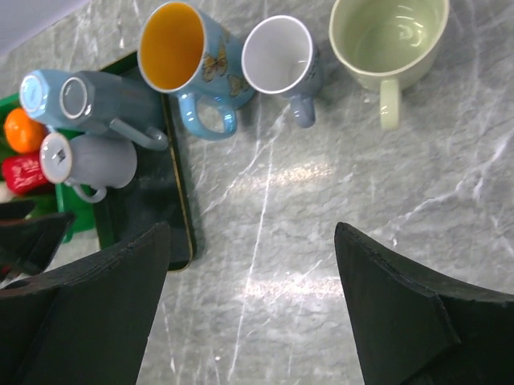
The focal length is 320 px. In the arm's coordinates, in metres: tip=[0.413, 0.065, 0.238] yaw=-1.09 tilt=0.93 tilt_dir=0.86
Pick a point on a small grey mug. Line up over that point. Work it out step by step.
Small grey mug: pixel (281, 62)
Spot straight below the gripper: (350, 201)
Gap right in the picture ≈ -0.062 m
Gap up in the picture ≈ 0.147 m
Picture right, in the arm's axes = (cos(yaw), sin(yaw)) = (cos(-1.09), sin(-1.09)) = (0.462, -0.887)
Picture up, in the arm's axes = (-sin(yaw), cos(yaw)) = (0.887, 0.462)
Move = gap right · picture right + gap up · picture up = -0.062 · (0.462, -0.887) + 0.147 · (0.887, 0.462) = (0.102, 0.123) m
New position = tip + move = (0.413, 0.065) + (0.102, 0.123) = (0.515, 0.188) m
Length of the move = √(0.102² + 0.123²) = 0.160 m
Already lined up (within 0.02 m)? 0.160 ≥ 0.02, so no
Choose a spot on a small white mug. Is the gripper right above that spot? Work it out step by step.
Small white mug: pixel (99, 162)
Spot straight below the gripper: (350, 201)
Gap right in the picture ≈ -0.322 m
Gap up in the picture ≈ 0.048 m
Picture right, in the arm's axes = (cos(yaw), sin(yaw)) = (cos(-1.09), sin(-1.09)) = (0.462, -0.887)
Picture up, in the arm's axes = (-sin(yaw), cos(yaw)) = (0.887, 0.462)
Move = gap right · picture right + gap up · picture up = -0.322 · (0.462, -0.887) + 0.048 · (0.887, 0.462) = (-0.106, 0.308) m
New position = tip + move = (0.413, 0.065) + (-0.106, 0.308) = (0.307, 0.373) m
Length of the move = √((-0.106)² + 0.308²) = 0.326 m
Lined up (within 0.02 m)? 0.326 ≥ 0.02, so no
